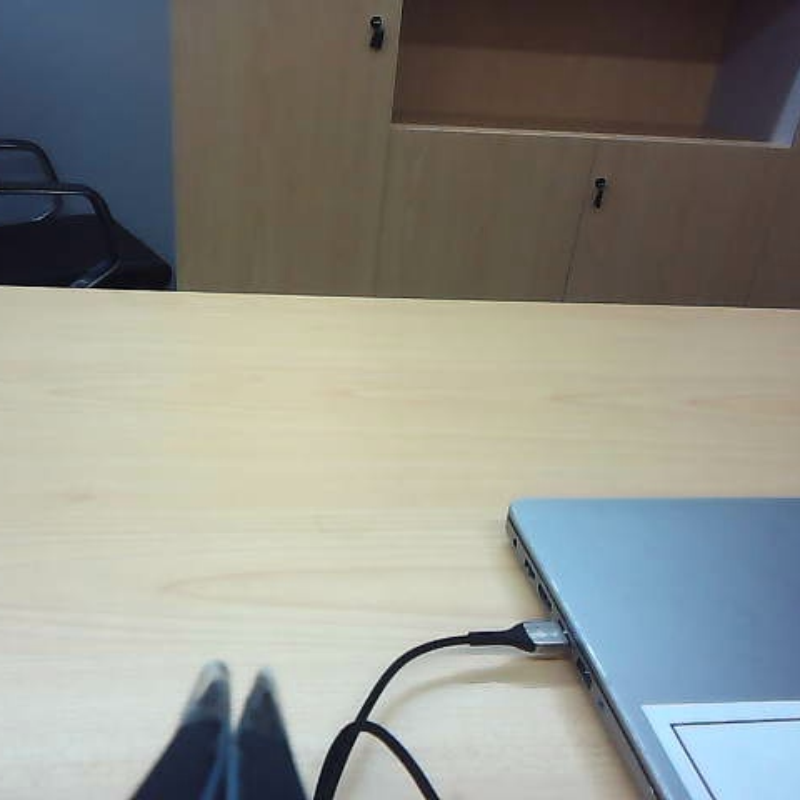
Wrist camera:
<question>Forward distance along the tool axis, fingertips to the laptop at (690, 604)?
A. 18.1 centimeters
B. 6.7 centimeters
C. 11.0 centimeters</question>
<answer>A</answer>
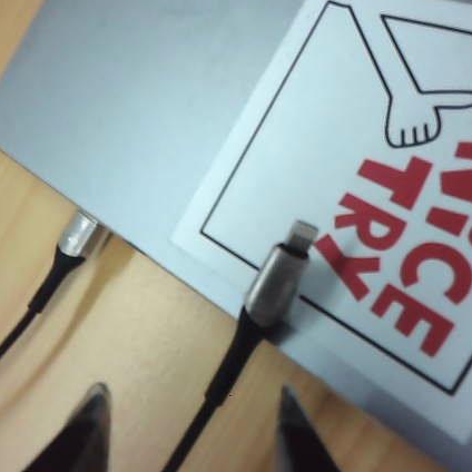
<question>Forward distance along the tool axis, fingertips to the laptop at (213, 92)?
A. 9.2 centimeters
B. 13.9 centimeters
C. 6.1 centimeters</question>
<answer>A</answer>
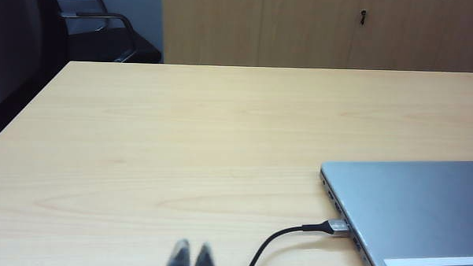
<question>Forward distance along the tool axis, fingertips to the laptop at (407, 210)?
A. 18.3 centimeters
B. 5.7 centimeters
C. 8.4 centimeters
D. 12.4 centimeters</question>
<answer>A</answer>
